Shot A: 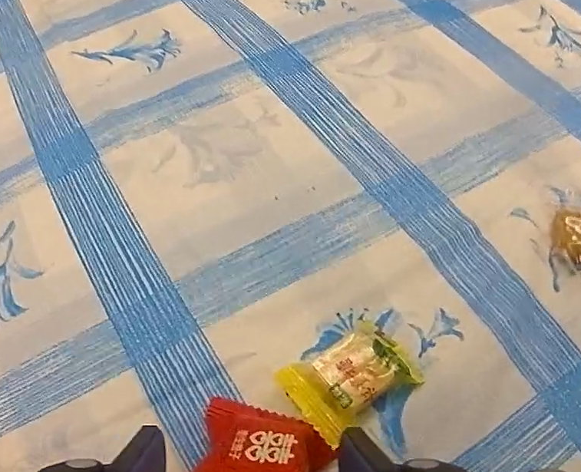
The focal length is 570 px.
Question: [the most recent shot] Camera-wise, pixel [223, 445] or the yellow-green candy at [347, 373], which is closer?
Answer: pixel [223, 445]

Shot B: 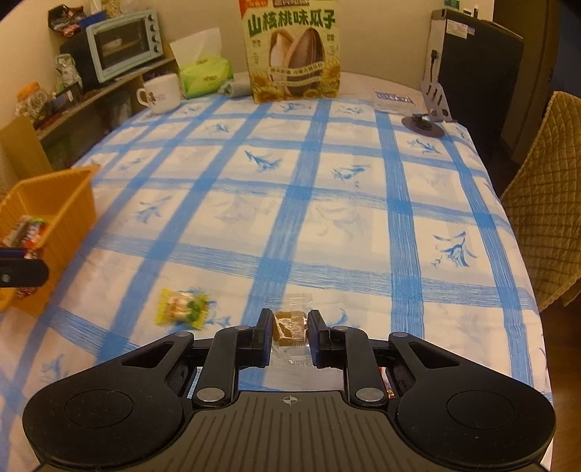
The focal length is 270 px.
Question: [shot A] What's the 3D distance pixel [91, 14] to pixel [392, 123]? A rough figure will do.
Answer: around 212 millimetres

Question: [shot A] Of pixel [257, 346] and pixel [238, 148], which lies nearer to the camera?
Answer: pixel [257, 346]

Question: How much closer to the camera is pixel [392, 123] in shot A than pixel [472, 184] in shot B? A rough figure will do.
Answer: 45 millimetres

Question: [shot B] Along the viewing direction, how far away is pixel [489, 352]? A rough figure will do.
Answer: around 171 millimetres

